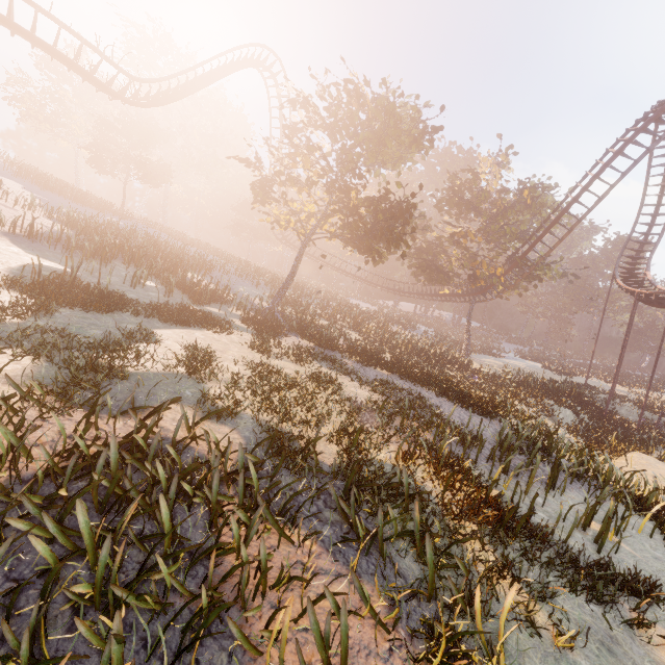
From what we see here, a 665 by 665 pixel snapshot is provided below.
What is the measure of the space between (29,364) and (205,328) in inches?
276

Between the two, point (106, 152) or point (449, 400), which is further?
point (106, 152)

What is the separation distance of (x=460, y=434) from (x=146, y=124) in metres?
45.8

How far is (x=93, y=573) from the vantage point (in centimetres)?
341

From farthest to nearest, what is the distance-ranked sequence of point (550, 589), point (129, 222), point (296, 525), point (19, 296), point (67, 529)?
point (129, 222)
point (19, 296)
point (550, 589)
point (296, 525)
point (67, 529)

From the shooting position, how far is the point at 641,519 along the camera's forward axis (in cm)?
893

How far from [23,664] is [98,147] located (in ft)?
163

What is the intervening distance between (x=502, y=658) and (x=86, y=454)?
5671 mm

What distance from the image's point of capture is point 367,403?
11.4m

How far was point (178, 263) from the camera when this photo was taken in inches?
832

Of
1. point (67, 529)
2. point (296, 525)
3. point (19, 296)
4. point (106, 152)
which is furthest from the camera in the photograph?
point (106, 152)

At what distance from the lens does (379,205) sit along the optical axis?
1845cm

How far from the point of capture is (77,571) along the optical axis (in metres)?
3.35

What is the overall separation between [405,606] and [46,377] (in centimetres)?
750

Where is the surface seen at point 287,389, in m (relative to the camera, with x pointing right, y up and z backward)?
(-1.41, -1.81, -10.49)

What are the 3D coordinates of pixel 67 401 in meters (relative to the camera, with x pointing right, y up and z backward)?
(-4.54, -1.18, -5.71)

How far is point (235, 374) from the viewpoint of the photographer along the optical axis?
10.1 m

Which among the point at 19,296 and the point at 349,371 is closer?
the point at 19,296

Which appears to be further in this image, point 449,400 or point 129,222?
point 129,222

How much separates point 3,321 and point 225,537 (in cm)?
809

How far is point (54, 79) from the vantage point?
41733 millimetres

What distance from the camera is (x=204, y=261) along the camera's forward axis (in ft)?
84.0

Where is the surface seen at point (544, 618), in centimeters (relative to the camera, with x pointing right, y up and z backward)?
(305, -411, -476)
